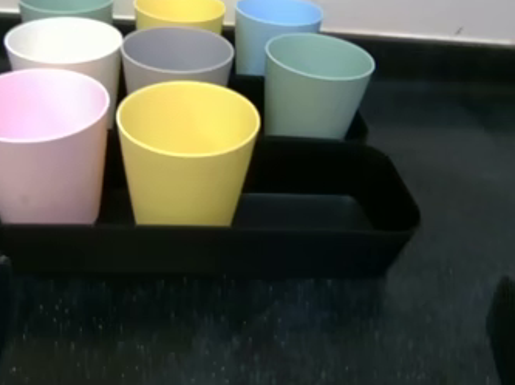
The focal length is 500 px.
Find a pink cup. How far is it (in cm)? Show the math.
Location: (31, 112)
Opposite edges: (33, 68), (33, 221)
Span in the image = 221 - 68 = 153 px
Real span ≈ 8.6 cm
Depth = focal length * real span / span in the image = 500 * 8.6 / 153 = 28.1 cm
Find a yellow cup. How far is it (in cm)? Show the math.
Location: (186, 121)
Opposite edges: (185, 223), (188, 82)
Span in the image = sqrt((188 - 185)^2 + (223 - 82)^2) = 141 px
Real span ≈ 8.1 cm
Depth = focal length * real span / span in the image = 500 * 8.1 / 141 = 28.7 cm
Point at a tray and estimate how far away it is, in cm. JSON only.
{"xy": [327, 209], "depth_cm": 34.4}
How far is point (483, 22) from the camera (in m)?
0.506
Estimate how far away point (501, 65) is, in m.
0.519
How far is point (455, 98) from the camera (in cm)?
51.2
